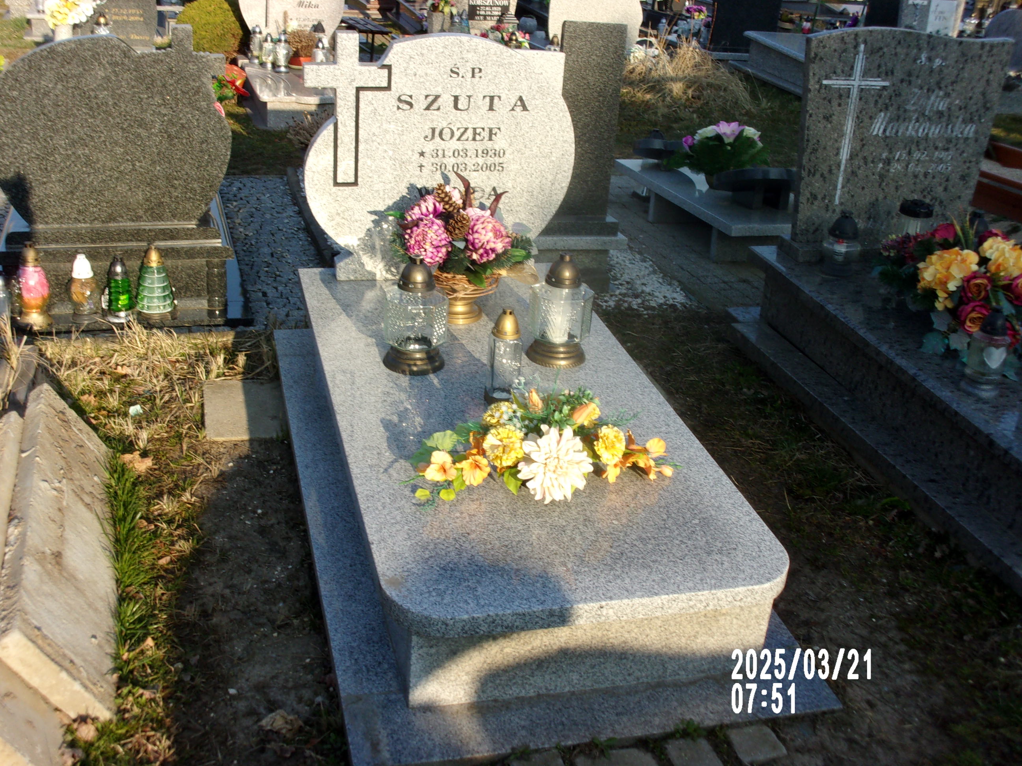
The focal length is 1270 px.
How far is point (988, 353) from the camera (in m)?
3.169
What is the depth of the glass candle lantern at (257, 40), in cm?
820.6
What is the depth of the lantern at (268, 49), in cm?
724.0
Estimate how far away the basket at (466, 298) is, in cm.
344.6
